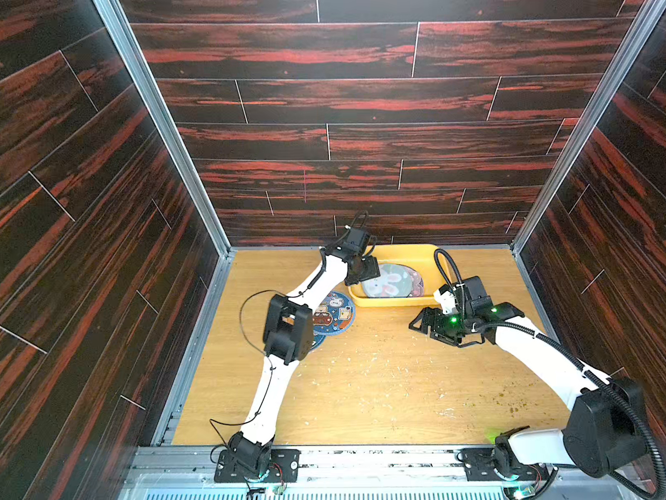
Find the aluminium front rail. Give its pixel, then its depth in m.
(150, 473), 0.740 m
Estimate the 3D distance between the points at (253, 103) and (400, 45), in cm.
40.2
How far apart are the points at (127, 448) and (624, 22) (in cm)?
154.4
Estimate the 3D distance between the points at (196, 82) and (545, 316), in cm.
128.9
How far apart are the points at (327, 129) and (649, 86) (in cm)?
76.0
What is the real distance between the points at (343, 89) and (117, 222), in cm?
63.9
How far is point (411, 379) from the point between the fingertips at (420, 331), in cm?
15.6
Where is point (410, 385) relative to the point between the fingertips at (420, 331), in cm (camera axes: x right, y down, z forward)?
-2.2, 16.2, 3.6
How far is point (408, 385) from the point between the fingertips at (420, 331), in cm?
16.8
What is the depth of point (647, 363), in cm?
69.8
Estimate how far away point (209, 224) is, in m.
1.13
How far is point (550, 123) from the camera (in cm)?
87.3
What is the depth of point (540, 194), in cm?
104.7
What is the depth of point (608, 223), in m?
0.80
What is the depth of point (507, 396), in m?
0.86
